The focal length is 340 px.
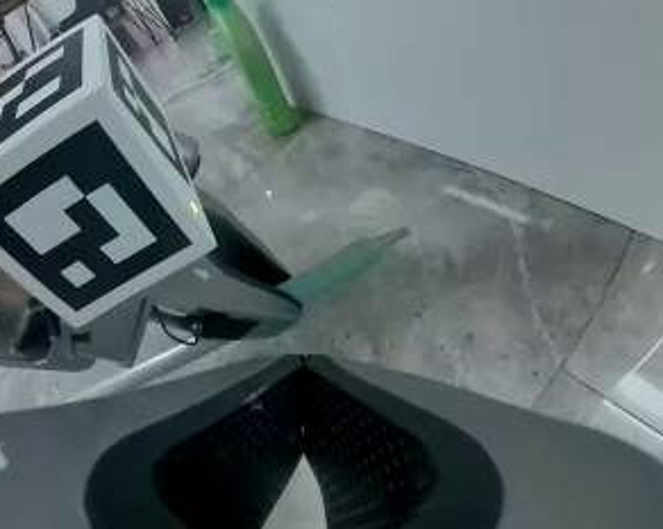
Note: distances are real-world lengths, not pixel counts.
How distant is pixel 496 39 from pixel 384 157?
195 millimetres

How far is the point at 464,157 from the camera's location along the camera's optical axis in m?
0.332

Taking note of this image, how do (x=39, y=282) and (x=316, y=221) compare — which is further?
(x=316, y=221)

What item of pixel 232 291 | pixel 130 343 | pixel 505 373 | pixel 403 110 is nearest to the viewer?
pixel 130 343

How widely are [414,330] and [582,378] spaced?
0.124m

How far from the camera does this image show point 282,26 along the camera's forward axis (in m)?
0.370

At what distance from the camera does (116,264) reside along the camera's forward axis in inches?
4.24

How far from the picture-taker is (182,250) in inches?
4.63

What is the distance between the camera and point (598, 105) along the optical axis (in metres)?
0.187

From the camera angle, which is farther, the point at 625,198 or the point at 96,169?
the point at 625,198

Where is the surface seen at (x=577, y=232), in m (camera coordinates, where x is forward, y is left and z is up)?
(0.257, -0.208, 0.020)

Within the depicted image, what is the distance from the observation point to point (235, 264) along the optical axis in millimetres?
233

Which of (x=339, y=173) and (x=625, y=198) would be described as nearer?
(x=625, y=198)

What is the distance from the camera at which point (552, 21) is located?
165 millimetres

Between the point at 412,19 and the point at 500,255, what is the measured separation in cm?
21.5

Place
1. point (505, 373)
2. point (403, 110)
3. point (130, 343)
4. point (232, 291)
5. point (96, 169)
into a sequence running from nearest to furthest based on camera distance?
point (96, 169) → point (130, 343) → point (232, 291) → point (505, 373) → point (403, 110)

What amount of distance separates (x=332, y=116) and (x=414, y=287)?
296mm

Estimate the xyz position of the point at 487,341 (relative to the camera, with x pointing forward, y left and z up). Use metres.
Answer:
(0.242, -0.113, -0.058)

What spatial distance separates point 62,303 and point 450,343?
23.9 cm

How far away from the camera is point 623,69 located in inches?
6.10

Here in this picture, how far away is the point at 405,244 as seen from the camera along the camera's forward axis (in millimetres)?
315

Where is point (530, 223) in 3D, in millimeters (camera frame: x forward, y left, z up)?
(280, -176, 32)

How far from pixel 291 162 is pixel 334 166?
69mm
